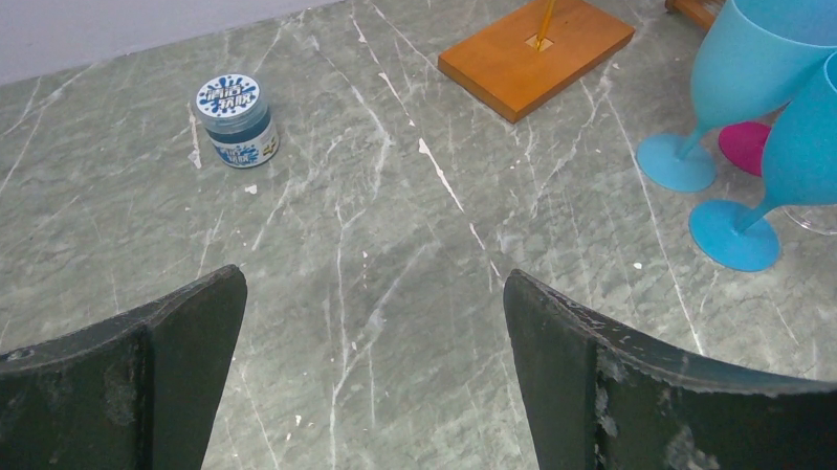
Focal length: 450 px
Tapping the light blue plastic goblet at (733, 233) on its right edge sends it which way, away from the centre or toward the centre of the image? toward the centre
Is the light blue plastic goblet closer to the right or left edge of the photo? right
